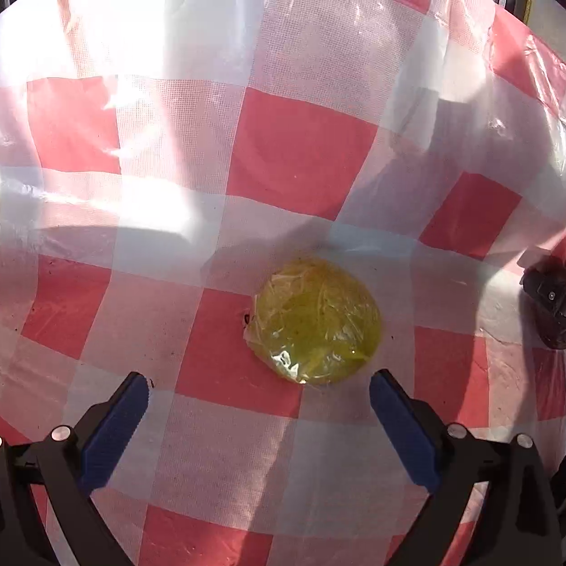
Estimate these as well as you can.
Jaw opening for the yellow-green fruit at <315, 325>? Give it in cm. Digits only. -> 5.4
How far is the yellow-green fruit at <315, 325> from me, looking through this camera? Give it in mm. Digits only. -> 104
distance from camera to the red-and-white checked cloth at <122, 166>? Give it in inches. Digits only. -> 4.5
